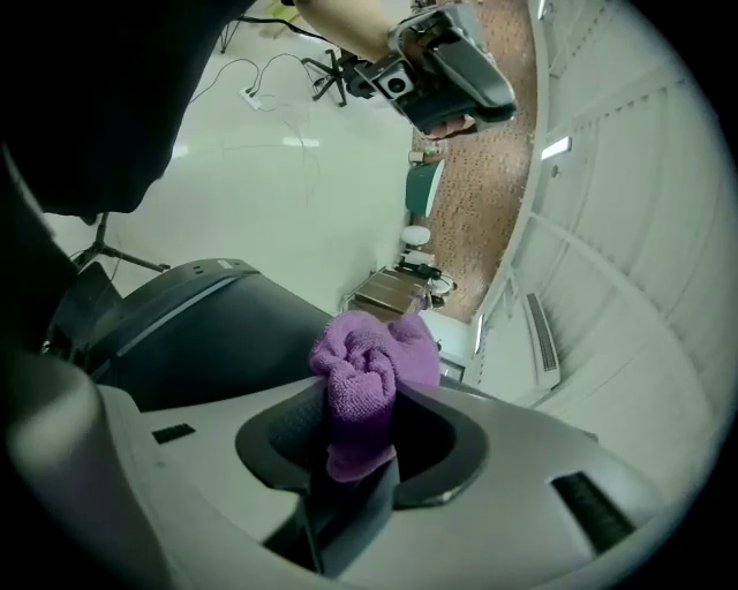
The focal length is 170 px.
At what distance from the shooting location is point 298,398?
0.249 feet

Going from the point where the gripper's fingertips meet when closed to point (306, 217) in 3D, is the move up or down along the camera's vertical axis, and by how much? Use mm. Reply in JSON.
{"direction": "up", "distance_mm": 854}

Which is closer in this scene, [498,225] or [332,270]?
[332,270]

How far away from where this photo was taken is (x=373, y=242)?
10.020 ft

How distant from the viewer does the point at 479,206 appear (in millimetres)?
3318

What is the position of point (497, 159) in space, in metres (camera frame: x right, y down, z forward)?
(2.732, -2.776, 2.561)

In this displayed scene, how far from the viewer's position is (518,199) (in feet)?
9.019

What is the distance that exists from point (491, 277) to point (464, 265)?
797mm

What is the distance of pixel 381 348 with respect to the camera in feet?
0.350

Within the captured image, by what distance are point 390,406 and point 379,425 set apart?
0.015 m

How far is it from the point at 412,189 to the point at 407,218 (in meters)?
0.780

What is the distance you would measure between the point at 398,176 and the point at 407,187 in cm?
53.0

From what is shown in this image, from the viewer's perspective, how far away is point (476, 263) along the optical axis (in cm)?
403.2

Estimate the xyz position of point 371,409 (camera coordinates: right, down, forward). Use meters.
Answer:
(0.003, 0.066, 0.087)

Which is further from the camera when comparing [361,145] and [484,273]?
[484,273]

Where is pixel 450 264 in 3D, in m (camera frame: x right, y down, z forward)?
(2.302, -0.780, 4.453)

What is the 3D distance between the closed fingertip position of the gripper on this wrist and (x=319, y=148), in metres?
2.092

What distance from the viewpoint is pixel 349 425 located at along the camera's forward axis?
8.8cm

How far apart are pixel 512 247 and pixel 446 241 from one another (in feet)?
5.273

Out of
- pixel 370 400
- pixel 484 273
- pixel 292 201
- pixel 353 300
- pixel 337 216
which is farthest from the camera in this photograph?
pixel 484 273

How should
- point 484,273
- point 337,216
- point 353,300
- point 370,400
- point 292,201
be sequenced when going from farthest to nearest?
point 484,273
point 353,300
point 337,216
point 292,201
point 370,400

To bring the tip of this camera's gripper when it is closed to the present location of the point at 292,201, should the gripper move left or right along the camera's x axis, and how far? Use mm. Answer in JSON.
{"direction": "left", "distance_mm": 700}

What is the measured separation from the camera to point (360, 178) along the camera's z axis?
2155 mm

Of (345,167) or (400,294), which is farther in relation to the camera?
(400,294)

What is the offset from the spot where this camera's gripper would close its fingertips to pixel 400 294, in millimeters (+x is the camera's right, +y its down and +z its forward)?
(603, -27, 2849)

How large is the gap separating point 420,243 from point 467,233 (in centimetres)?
120.7

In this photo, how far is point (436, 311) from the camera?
5.284m
